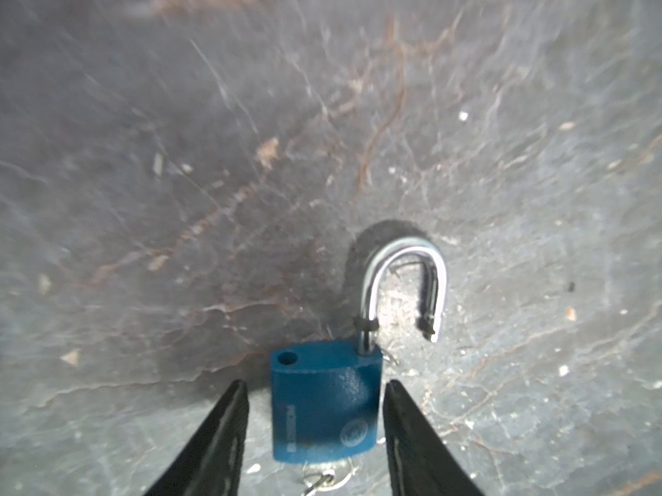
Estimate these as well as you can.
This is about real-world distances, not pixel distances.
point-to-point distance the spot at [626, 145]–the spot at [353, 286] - 10.4 centimeters
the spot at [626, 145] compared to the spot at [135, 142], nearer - The spot at [135, 142]
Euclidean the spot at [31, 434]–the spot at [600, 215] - 21.3 centimeters
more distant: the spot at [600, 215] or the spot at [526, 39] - The spot at [600, 215]
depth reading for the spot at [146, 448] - 9.9 centimeters
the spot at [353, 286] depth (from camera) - 9.7 centimeters
